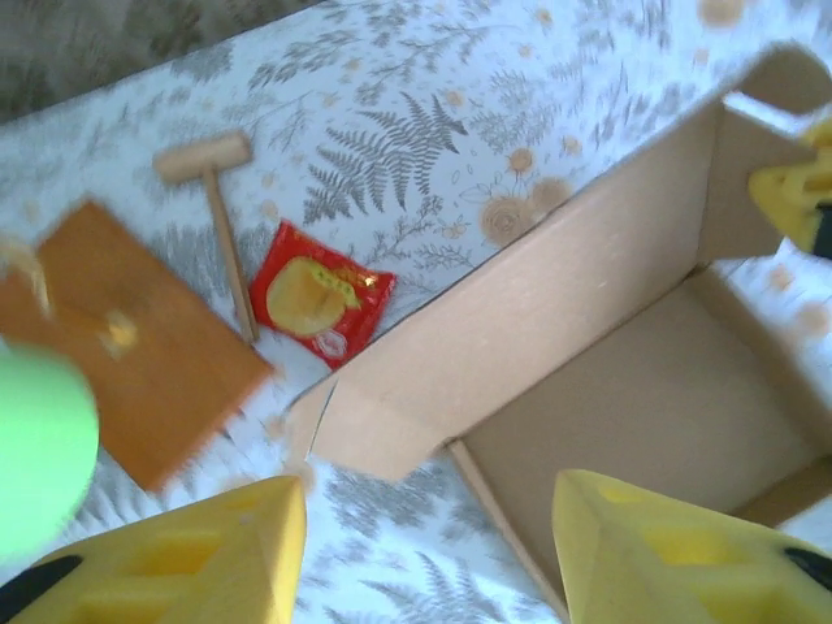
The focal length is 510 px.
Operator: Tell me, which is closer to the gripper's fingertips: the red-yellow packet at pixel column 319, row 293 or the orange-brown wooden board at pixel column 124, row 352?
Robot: red-yellow packet
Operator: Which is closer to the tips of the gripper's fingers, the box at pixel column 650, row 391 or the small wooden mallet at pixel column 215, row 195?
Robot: box
